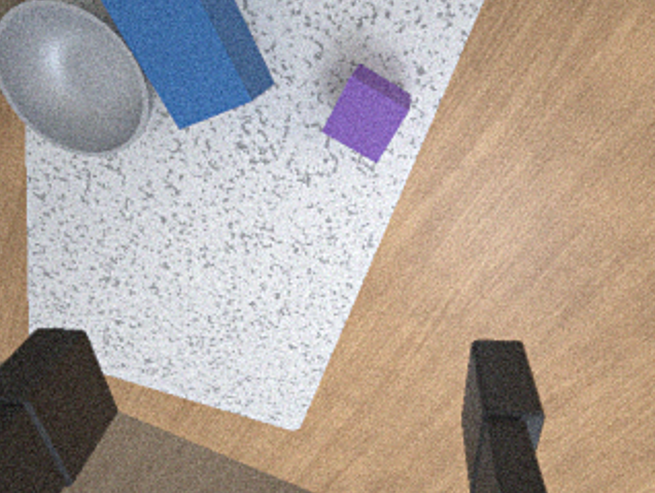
Am I right that the bowl at (71, 77) is closer to the camera than the block at (367, 114), or not? Return a boolean.
false
ok so point (274, 359) and point (56, 67), which one is further away from the camera in this shot
point (274, 359)
Estimate how far the block at (367, 114) lies from the bowl at (71, 77) in the physical scene. A rough figure will do. Don't use digits.
nineteen centimetres
What's the z-distance of point (349, 296) from the camera? A rough figure will do. Don't use digits.
thirty-seven centimetres
How far away does point (283, 308) sit from the point where this was shot? A rough figure will do. Don't use digits.
thirty-eight centimetres
is point (46, 238) further away than 64 centimetres from cam
Return a boolean.
false
how far away is point (417, 481) from the camera in this shot
A rough figure will do. Don't use digits.
forty-seven centimetres
